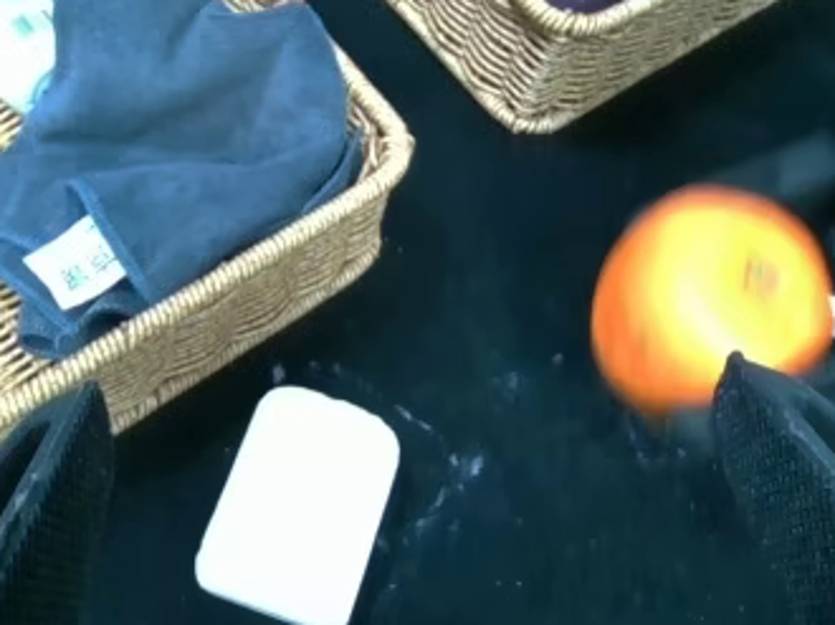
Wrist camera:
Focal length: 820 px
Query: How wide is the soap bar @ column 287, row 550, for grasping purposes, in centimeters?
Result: ~5.7 cm
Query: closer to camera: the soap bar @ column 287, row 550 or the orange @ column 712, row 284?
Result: the orange
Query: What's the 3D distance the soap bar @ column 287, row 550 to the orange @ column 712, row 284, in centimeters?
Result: ~16.7 cm
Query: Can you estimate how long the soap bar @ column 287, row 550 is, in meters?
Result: ~0.085 m
